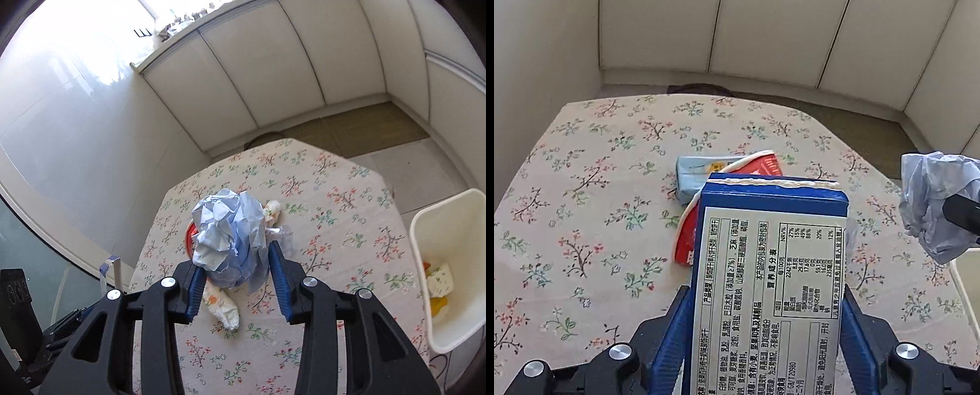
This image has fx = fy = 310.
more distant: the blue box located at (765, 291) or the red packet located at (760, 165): red packet
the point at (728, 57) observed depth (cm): 97.9
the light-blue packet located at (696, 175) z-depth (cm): 35.1
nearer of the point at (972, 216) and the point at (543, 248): point at (972, 216)
